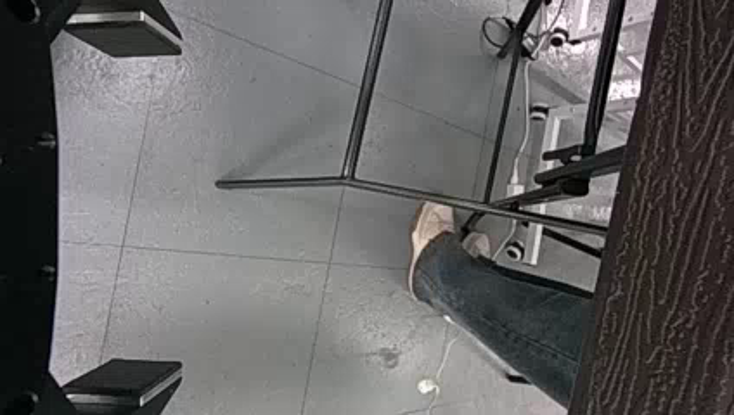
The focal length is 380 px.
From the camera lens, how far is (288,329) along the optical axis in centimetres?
80.5

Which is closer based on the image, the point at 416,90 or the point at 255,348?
the point at 255,348

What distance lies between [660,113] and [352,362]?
0.92 meters

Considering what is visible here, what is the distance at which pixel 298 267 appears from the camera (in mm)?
805

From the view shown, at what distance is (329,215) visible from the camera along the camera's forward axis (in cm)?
83.4

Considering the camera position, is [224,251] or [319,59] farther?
[319,59]

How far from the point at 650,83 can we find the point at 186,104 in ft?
2.29

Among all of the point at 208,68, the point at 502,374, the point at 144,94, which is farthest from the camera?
the point at 502,374

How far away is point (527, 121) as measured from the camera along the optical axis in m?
1.19

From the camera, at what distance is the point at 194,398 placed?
70.9cm

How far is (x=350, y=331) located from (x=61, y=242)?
0.59m

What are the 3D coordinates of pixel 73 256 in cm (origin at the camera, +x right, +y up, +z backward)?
(-47.0, -8.0, -58.4)

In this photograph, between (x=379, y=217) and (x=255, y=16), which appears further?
(x=379, y=217)

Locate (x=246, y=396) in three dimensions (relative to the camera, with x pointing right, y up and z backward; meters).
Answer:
(-0.259, -0.393, -0.767)

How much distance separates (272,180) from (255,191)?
0.10 metres

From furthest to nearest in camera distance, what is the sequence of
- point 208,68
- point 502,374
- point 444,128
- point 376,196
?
point 502,374
point 444,128
point 376,196
point 208,68

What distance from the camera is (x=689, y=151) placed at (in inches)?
3.50

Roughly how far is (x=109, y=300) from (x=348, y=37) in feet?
2.23

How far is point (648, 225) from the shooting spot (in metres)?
0.09

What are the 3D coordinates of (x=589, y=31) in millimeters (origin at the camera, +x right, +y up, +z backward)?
(665, 536, -1146)

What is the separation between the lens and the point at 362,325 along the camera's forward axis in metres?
0.92

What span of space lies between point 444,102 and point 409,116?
12.5 cm

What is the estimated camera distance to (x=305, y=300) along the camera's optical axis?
32.35 inches
